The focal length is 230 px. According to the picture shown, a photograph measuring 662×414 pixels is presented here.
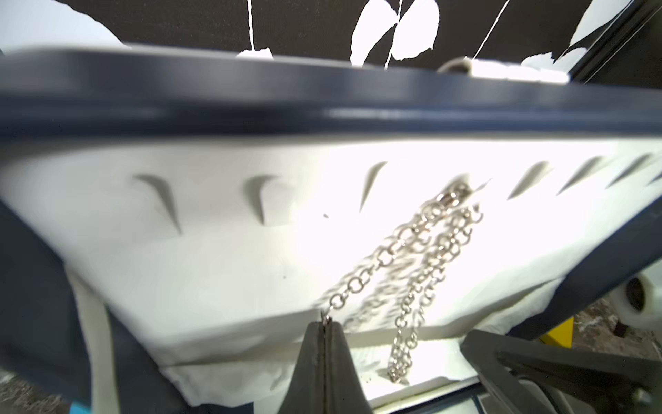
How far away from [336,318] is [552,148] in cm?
9.3

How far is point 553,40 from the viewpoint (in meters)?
0.413

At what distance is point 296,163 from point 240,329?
2.86 inches

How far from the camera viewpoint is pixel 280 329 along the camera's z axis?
3.85 inches

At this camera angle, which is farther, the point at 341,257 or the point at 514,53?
the point at 514,53

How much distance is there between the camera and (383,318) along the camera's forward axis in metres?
0.108

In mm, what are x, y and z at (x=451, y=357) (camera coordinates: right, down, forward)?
(73, 85, 133)

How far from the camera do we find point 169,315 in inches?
3.05

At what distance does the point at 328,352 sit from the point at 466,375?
11.0 centimetres

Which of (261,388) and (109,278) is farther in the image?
(261,388)

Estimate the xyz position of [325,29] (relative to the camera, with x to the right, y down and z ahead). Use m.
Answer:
(0.000, -0.204, 0.294)

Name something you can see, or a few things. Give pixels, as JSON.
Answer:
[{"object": "jewelry chain", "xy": [404, 236]}, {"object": "small yellow block", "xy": [558, 333]}]

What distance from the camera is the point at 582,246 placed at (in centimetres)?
11.6

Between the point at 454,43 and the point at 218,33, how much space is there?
339 millimetres

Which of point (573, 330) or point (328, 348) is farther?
point (573, 330)

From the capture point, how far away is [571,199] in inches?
3.39

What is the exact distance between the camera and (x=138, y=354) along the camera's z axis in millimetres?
81

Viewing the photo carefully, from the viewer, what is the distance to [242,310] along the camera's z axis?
0.084 meters
